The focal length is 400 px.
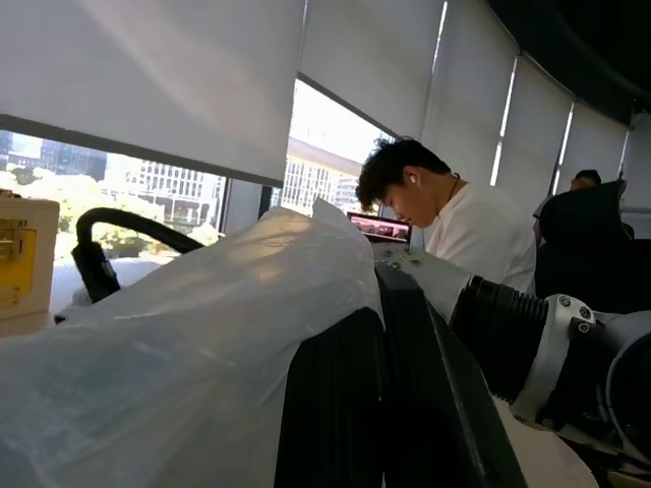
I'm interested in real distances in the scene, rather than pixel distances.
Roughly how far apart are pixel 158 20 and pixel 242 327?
968 mm

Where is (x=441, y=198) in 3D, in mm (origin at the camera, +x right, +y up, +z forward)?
(298, 127, 998)

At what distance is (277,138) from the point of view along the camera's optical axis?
1167mm

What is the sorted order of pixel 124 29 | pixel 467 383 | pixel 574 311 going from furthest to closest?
pixel 124 29 > pixel 574 311 > pixel 467 383

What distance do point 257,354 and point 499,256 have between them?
1.001 meters

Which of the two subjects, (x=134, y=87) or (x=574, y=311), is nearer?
(x=574, y=311)

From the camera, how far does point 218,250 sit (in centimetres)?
9.9

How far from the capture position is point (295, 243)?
91 millimetres

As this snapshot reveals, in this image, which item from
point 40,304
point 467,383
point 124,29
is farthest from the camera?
point 124,29

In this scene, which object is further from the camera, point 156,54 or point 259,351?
point 156,54

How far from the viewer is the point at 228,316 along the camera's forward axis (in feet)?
0.255

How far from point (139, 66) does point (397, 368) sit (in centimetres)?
95.0

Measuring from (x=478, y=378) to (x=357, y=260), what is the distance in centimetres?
3.3

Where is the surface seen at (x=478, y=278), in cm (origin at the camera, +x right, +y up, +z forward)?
(7.9, -1.4, 20.2)

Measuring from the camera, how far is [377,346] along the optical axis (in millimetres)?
66

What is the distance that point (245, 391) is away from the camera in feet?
0.237

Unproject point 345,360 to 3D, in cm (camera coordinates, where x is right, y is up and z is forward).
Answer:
(0.4, -1.8, 6.3)

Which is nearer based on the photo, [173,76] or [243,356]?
[243,356]

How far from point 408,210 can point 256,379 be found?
96.7 cm

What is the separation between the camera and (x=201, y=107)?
0.950 m

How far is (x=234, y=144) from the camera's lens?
1.042 metres

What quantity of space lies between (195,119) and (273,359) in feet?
3.192

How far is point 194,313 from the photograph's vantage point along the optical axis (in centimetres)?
8.0
